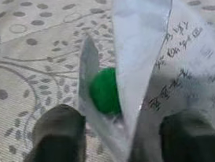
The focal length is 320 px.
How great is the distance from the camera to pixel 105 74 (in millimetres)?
150

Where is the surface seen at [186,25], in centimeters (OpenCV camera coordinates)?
(3.4, -2.4, 14.4)

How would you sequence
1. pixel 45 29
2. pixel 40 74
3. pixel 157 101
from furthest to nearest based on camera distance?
pixel 45 29 > pixel 40 74 > pixel 157 101

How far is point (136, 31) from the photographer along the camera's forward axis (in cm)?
12.2

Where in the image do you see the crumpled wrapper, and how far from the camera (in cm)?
[194, 91], 13.2 cm

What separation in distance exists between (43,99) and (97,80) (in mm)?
28

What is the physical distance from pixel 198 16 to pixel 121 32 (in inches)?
1.79

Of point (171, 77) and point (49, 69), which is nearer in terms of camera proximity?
point (171, 77)

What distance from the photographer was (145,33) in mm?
120

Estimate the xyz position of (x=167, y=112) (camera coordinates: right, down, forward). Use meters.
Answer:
(0.024, 0.013, 0.128)

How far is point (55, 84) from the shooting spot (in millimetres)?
160

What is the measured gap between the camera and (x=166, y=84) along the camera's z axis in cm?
12.9

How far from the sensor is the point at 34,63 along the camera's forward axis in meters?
0.175

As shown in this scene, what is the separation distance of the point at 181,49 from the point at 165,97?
0.022m

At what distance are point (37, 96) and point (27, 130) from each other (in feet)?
0.066

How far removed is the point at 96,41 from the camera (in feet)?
0.591

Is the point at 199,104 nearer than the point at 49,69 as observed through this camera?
Yes

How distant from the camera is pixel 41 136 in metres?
0.088
